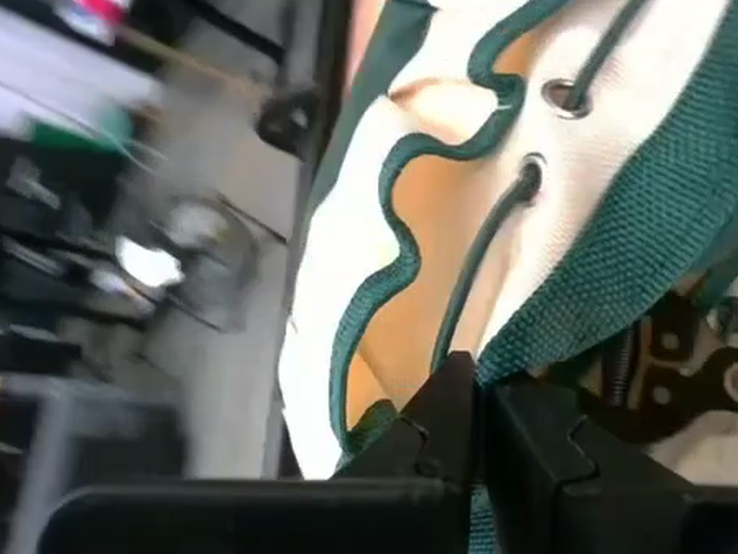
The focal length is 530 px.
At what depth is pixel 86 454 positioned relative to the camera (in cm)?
243.9

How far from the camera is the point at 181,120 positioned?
4.09 meters

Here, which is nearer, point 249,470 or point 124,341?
point 249,470

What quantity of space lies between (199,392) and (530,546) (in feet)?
9.10

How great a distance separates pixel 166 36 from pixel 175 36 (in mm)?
51

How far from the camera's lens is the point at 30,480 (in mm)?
2294

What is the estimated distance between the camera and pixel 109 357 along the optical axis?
350.7cm

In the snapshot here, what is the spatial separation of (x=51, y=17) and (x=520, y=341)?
15.441 ft

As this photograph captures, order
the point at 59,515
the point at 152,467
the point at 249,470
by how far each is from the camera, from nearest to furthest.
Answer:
the point at 59,515 < the point at 249,470 < the point at 152,467

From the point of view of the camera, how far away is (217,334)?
8.739ft

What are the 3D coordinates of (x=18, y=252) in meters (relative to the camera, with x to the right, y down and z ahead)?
(-1.895, -0.134, 3.080)

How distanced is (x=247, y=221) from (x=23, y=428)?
1340 mm

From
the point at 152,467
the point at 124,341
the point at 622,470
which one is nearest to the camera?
the point at 622,470

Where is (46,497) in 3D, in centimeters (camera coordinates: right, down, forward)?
(-129.6, 89.2, 226.7)

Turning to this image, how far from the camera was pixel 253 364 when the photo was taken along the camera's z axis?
2303mm

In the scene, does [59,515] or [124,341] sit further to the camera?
[124,341]

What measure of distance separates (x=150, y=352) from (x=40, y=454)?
102.7cm

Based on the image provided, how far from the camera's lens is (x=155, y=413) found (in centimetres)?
271.8

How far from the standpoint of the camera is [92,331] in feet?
11.46

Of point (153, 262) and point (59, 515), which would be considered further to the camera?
point (153, 262)

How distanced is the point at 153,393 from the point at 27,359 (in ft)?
2.75

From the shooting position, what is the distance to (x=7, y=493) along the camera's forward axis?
230.2cm

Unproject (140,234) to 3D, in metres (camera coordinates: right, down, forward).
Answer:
(-0.916, -0.173, 2.249)
